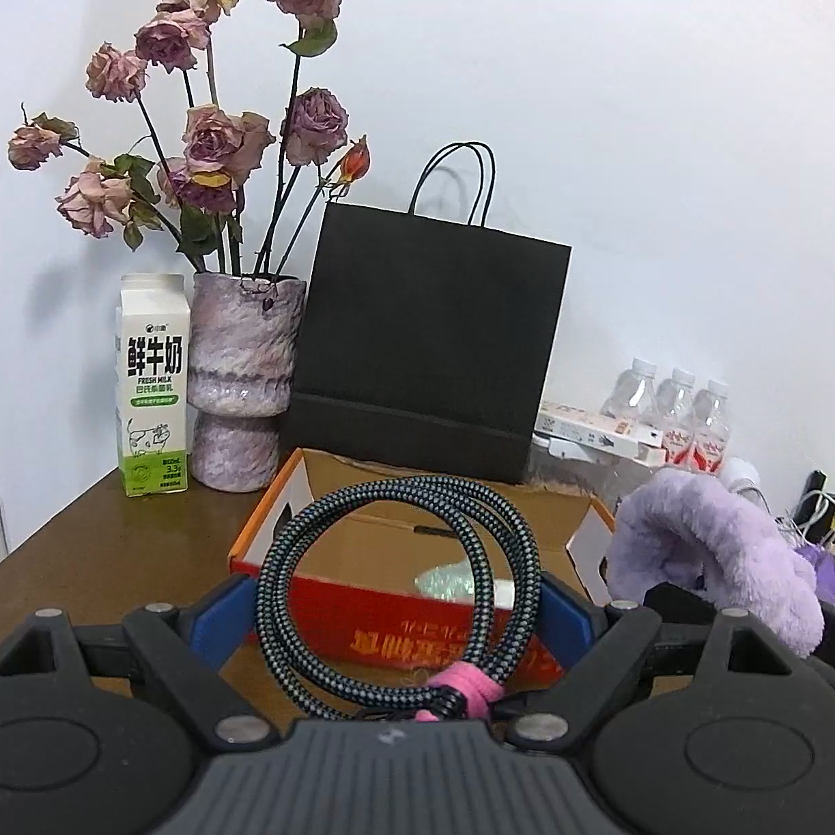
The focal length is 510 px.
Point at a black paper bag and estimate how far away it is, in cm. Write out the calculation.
Position in the image: (431, 342)
Edges: (301, 315), (551, 356)
Span in pixels = √((551 − 301)² + (356 − 315)²) = 253 px
Real span ≈ 25.5 cm
Depth = focal length × real span / span in pixels = 510 × 25.5 / 253 = 51.4 cm
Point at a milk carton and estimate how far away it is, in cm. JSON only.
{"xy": [154, 383], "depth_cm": 47.7}
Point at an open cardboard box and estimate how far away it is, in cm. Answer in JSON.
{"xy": [560, 519], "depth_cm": 54.0}
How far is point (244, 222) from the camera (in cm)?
57.1
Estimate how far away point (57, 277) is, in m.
0.59
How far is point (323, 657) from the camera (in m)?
0.34
